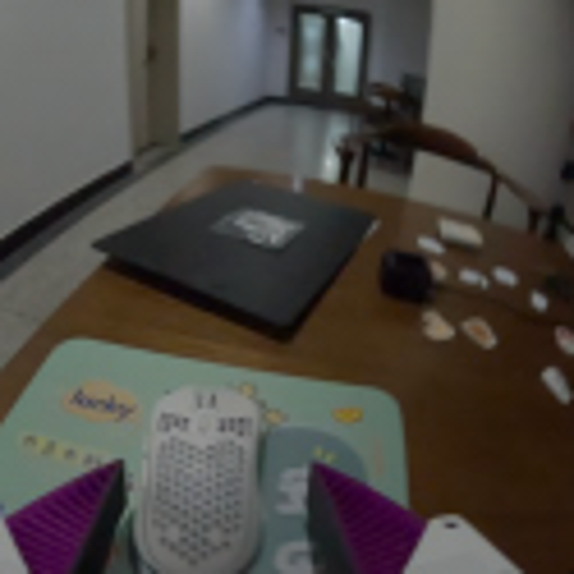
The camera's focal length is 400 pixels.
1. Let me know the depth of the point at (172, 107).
It's roughly 329 centimetres from the lens.
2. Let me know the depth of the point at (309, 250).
It's roughly 43 centimetres from the lens.
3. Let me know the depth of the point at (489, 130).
It's roughly 132 centimetres from the lens.
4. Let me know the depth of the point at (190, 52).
It's roughly 329 centimetres from the lens.
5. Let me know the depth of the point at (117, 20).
It's roughly 205 centimetres from the lens.
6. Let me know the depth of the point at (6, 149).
It's roughly 154 centimetres from the lens.
